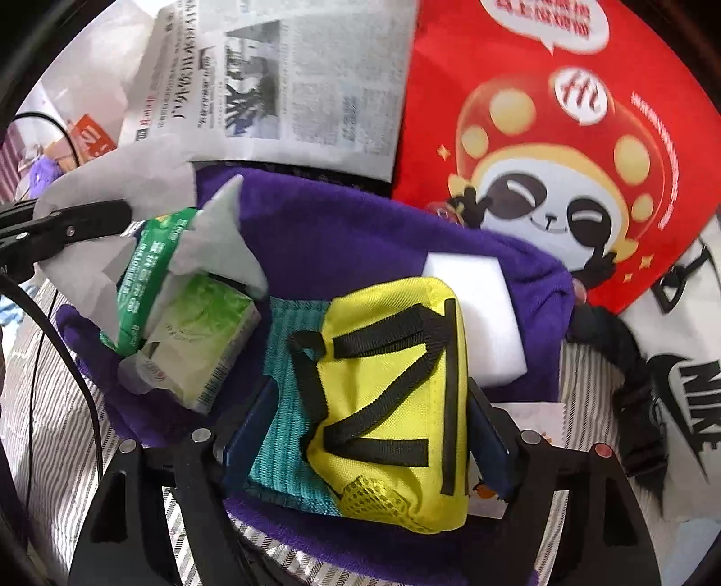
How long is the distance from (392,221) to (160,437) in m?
0.206

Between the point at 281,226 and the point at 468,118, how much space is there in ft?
0.533

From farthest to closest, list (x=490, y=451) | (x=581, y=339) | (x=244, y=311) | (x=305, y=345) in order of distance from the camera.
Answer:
(x=581, y=339) → (x=244, y=311) → (x=305, y=345) → (x=490, y=451)

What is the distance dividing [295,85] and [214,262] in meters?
0.139

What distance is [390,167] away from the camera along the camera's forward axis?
0.602 ft

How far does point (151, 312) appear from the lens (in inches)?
6.02

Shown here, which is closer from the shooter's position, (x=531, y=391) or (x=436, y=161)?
(x=531, y=391)

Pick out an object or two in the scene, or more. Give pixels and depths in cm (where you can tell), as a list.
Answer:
- teal cloth (284, 406)
- green tissue pack (198, 338): 13.8 cm
- purple towel (343, 235): 20.9 cm
- white sponge block (482, 316): 14.8 cm
- yellow pouch (397, 383): 10.7 cm

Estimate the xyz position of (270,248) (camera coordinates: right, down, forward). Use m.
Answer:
(-0.075, -0.045, 0.205)

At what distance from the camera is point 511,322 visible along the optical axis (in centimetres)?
14.7

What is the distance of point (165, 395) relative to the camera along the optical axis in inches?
5.19

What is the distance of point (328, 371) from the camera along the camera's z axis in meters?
0.128

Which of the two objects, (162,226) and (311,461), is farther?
(162,226)

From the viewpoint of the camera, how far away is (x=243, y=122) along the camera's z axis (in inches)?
7.13

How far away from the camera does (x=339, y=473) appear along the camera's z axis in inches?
3.85

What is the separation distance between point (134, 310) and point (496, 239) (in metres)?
0.267

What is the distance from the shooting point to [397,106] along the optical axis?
144 mm

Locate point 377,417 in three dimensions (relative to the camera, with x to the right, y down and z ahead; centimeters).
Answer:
(0.5, 4.5, 10.6)
